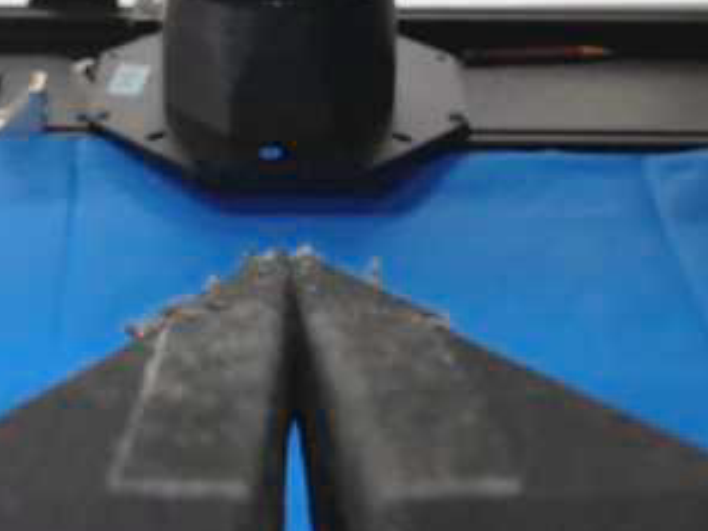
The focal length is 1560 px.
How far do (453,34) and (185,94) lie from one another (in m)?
0.21

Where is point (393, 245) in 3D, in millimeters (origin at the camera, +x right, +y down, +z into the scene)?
(18, -10, 733)

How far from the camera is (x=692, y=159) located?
824 mm

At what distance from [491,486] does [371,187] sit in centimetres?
68.9

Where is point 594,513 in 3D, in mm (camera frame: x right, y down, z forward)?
(13, 13, 83)

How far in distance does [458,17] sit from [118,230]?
0.948 ft

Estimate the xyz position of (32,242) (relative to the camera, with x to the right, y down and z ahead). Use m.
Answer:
(-0.150, -0.011, 0.717)

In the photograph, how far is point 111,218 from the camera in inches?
29.03

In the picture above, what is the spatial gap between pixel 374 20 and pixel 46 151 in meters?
0.18

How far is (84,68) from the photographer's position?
2.868 feet

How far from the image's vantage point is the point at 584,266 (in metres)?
0.73

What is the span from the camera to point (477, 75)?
2.946ft

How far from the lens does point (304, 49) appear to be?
0.74m

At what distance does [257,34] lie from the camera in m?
0.73

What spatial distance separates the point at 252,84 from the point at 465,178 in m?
0.12

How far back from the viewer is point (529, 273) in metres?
0.72

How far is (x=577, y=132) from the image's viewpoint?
84.2 cm

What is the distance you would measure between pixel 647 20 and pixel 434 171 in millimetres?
212
